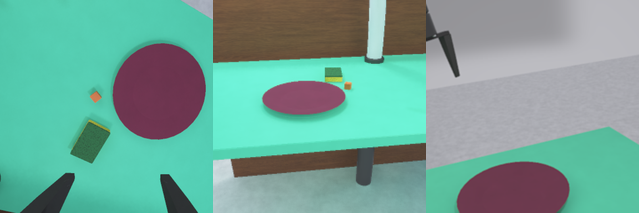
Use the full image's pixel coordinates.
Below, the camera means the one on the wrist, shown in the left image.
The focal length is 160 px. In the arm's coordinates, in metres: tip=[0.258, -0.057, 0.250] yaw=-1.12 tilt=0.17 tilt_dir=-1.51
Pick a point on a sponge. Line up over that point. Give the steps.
Sponge: pixel (90, 141)
Spot straight below the gripper: (108, 104)
Gap right in the picture ≈ -0.049 m
Gap up in the picture ≈ -0.092 m
Picture right, in the arm's axes = (cos(yaw), sin(yaw)) = (cos(-1.12), sin(-1.12)) = (0.436, -0.900)
Picture up, in the arm's axes = (-sin(yaw), cos(yaw)) = (0.900, 0.436)
Move = gap right × picture right + gap up × picture up = -0.049 × (0.436, -0.900) + (-0.092) × (0.900, 0.436) = (-0.104, 0.004) m
New position = tip + move = (0.258, -0.057) + (-0.104, 0.004) = (0.154, -0.053) m
Length of the move = √((-0.104)² + 0.004²) = 0.104 m
Lined up before moving (within 0.02 m)? 0.104 ≥ 0.02, so no
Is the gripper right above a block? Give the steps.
Block: pixel (95, 96)
Spot straight below the gripper: (108, 104)
Gap right in the picture ≈ -0.033 m
Gap up in the picture ≈ 0.025 m
Picture right, in the arm's axes = (cos(yaw), sin(yaw)) = (cos(-1.12), sin(-1.12)) = (0.436, -0.900)
Picture up, in the arm's axes = (-sin(yaw), cos(yaw)) = (0.900, 0.436)
Move = gap right × picture right + gap up × picture up = -0.033 × (0.436, -0.900) + 0.025 × (0.900, 0.436) = (0.008, 0.041) m
New position = tip + move = (0.258, -0.057) + (0.008, 0.041) = (0.266, -0.016) m
Length of the move = √(0.008² + 0.041²) = 0.042 m
Lined up (within 0.02 m)? 0.042 ≥ 0.02, so no
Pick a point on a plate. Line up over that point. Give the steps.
Plate: pixel (159, 91)
Spot straight below the gripper: (108, 104)
Gap right in the picture ≈ 0.137 m
Gap up in the picture ≈ 0.036 m
Picture right, in the arm's axes = (cos(yaw), sin(yaw)) = (cos(-1.12), sin(-1.12)) = (0.436, -0.900)
Picture up, in the arm's axes = (-sin(yaw), cos(yaw)) = (0.900, 0.436)
Move = gap right × picture right + gap up × picture up = 0.137 × (0.436, -0.900) + 0.036 × (0.900, 0.436) = (0.092, -0.108) m
New position = tip + move = (0.258, -0.057) + (0.092, -0.108) = (0.350, -0.165) m
Length of the move = √(0.092² + (-0.108)²) = 0.142 m
Lined up before moving (within 0.02 m)? 0.142 ≥ 0.02, so no
